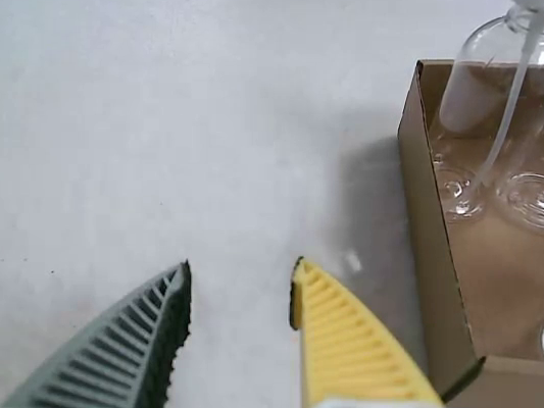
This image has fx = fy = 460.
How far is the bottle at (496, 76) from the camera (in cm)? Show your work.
True span ≈ 3.6 cm
Edge pixels: (458, 54), (542, 103)
Span in the image = √((542 - 458)² + (103 - 54)²) = 97 px
Distance from the camera = focal length × true span / span in the image = 460 × 3.6 / 97 = 17.1 cm
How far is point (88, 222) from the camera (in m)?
0.246
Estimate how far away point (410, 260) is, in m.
0.217
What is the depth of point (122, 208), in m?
0.250
